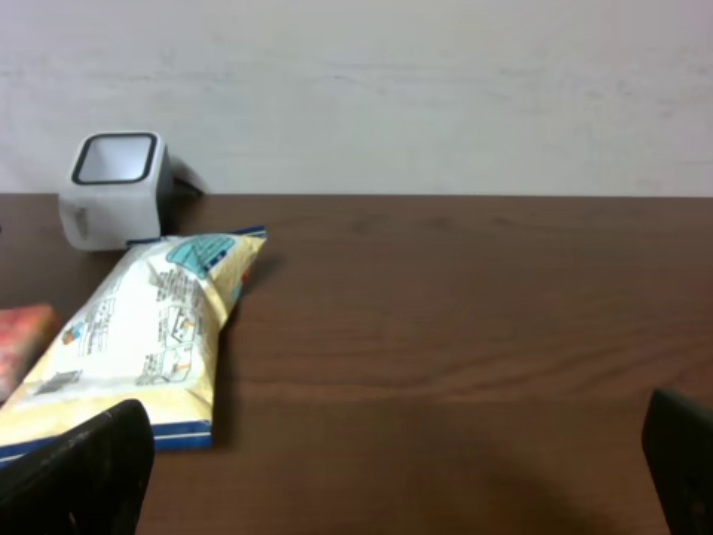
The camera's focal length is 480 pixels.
Is it the point at (138, 436) or the point at (8, 274) that's farther from the camera?
the point at (8, 274)

Depth reading at the point at (404, 274) in mm?
451 mm

What is the depth value of the point at (31, 274) in mm?
460 mm

Let me know whether the point at (260, 311) is farther from the camera than 600 mm. True or false?
false

I'd like to know the distance between the point at (138, 436) and the point at (31, 274). [mm]
451 mm

What's the as-the-crow-flies distance from the point at (404, 274) to the point at (571, 158) in mm?
301 mm

Distance of the point at (571, 158) from the lens in mm?
589 mm

How far back from the lens is the point at (645, 143) in mm?
577 mm

